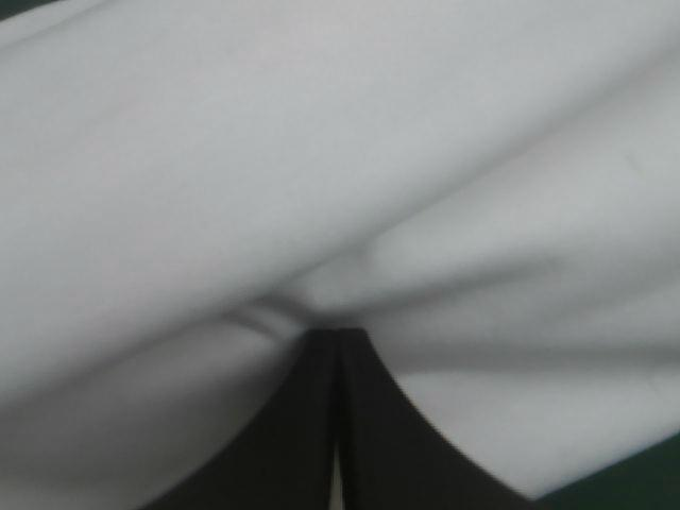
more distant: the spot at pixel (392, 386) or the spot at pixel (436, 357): the spot at pixel (436, 357)
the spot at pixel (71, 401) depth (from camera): 0.115 m
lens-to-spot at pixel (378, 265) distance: 0.116 m
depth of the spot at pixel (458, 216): 0.117 m
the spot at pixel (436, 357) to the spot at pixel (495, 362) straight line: 0.015 m
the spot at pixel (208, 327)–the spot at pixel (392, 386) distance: 0.046 m
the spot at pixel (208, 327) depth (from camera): 0.116 m
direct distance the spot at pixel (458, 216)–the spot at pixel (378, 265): 0.021 m
